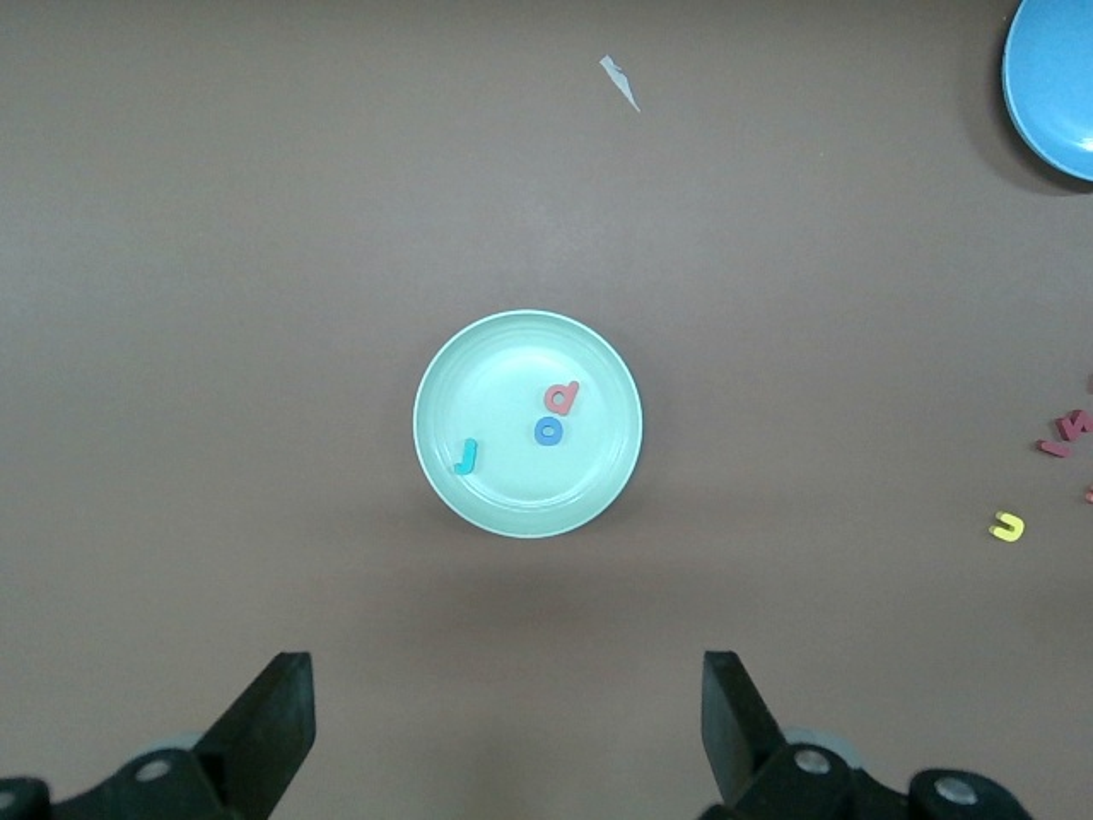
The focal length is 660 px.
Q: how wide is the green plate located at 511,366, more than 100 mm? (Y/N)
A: Y
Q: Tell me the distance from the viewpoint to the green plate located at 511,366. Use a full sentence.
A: The camera sees the green plate located at 511,366 at a depth of 584 mm.
